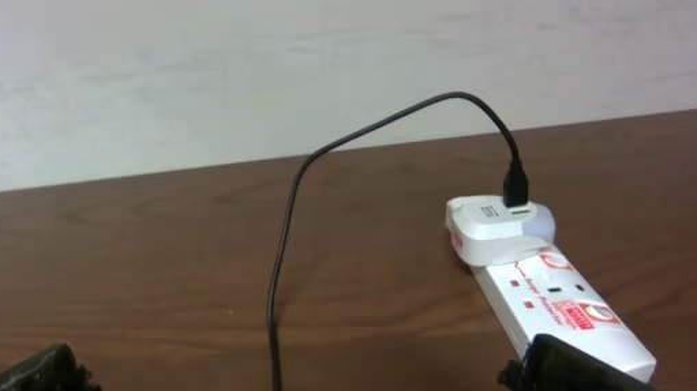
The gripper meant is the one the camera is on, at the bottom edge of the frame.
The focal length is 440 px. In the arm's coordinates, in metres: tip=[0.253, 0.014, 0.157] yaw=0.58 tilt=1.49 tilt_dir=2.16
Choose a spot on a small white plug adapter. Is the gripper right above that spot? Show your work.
Small white plug adapter: at (498, 226)
Going straight down, the gripper lands: below the image
Offset right in the image ≈ 0.132 m
Offset up in the image ≈ 0.210 m
Image right, in the arm's axes = (cos(yaw), sin(yaw)) = (cos(0.58), sin(0.58)) = (0.836, 0.548)
Image up, in the arm's axes = (-sin(yaw), cos(yaw)) = (-0.548, 0.836)
Move = offset right × image right + offset up × image up = 0.132 × (0.836, 0.548) + 0.210 × (-0.548, 0.836) = (-0.005, 0.248) m
Target = tip + move = (0.253, 0.014) + (-0.005, 0.248) = (0.248, 0.262) m
Length of the move = √((-0.005)² + 0.248²) = 0.248 m
Lined up (within 0.02 m)? 0.248 ≥ 0.02, so no
